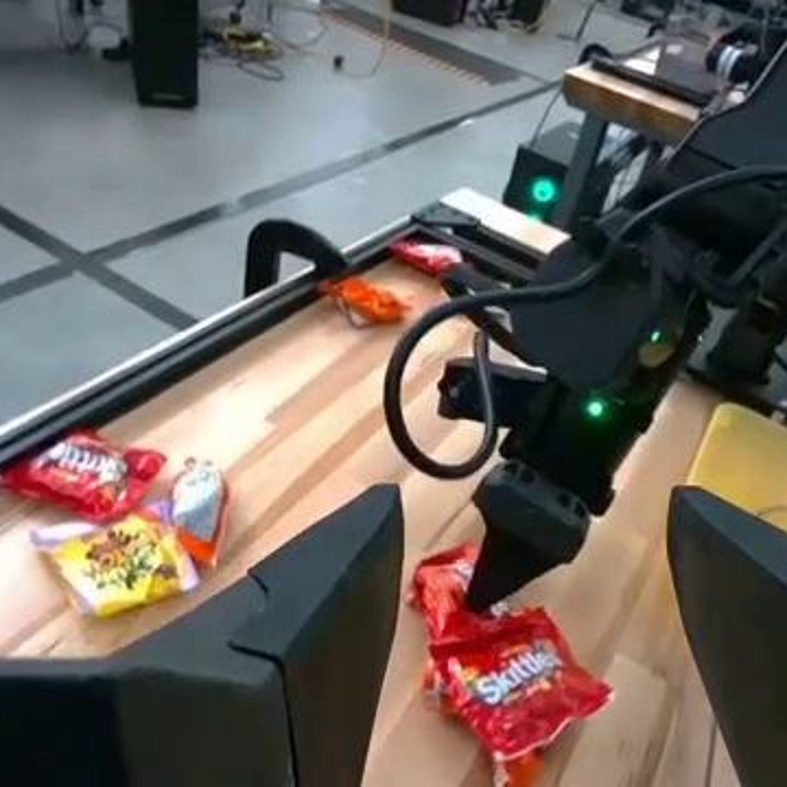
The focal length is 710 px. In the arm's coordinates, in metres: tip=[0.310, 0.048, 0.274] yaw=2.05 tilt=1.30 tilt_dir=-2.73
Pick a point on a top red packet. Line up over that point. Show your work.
Top red packet: at (512, 674)
Going straight down, the gripper lands: below the image
Gap right in the image ≈ 0.067 m
Gap up in the image ≈ 0.139 m
Image right, in the arm's axes = (cos(yaw), sin(yaw)) = (cos(2.05), sin(2.05)) = (-0.461, 0.887)
Image up, in the arm's axes = (-sin(yaw), cos(yaw)) = (-0.887, -0.461)
Move = gap right × image right + gap up × image up = 0.067 × (-0.461, 0.887) + 0.139 × (-0.887, -0.461) = (-0.154, -0.005) m
New position = tip + move = (0.310, 0.048) + (-0.154, -0.005) = (0.156, 0.043) m
Distance to move = √((-0.154)² + (-0.005)²) = 0.154 m
Lined up to begin with (within 0.02 m)? 0.154 ≥ 0.02, so no
